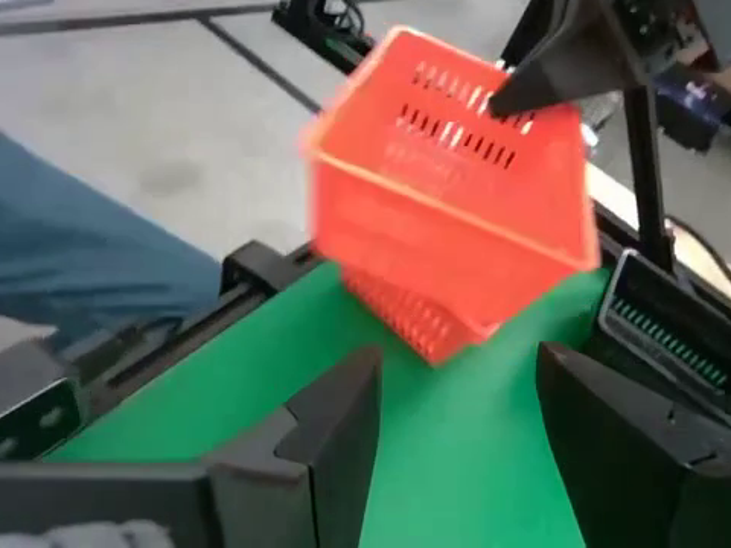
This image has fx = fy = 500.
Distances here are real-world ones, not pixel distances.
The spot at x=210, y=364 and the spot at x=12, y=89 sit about 1.652 m from each other.
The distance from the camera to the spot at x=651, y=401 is 0.072 m.
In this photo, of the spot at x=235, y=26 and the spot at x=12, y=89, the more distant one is the spot at x=235, y=26.
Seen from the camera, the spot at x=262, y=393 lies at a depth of 0.266 m.
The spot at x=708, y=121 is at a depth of 2.895 m.
